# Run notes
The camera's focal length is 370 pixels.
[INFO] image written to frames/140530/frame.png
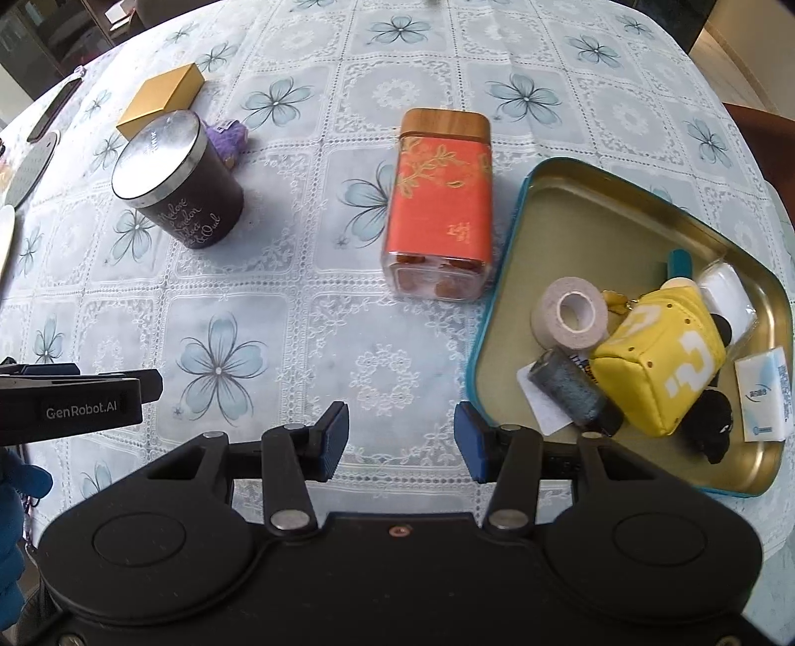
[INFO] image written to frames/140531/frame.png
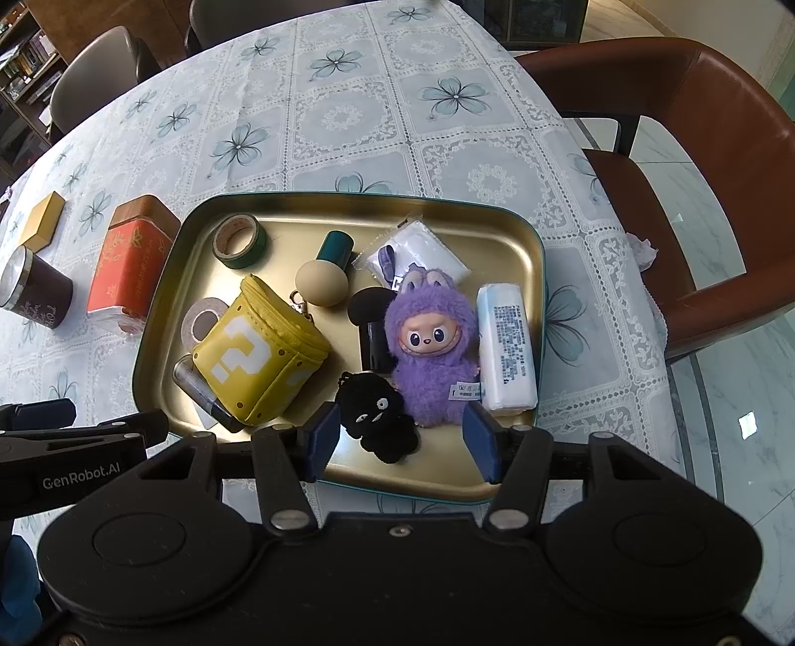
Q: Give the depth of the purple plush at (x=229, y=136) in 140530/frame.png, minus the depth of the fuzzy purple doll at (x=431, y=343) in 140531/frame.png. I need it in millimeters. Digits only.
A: 60
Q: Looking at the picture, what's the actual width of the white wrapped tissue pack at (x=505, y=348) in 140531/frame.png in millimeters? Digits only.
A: 30
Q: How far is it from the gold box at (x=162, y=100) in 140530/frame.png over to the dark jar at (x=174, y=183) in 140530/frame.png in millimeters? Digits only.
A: 214
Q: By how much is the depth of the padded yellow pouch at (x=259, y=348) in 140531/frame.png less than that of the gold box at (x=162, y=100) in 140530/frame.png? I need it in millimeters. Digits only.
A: 86
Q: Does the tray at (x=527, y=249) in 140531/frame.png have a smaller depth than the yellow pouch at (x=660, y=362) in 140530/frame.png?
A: Nope.
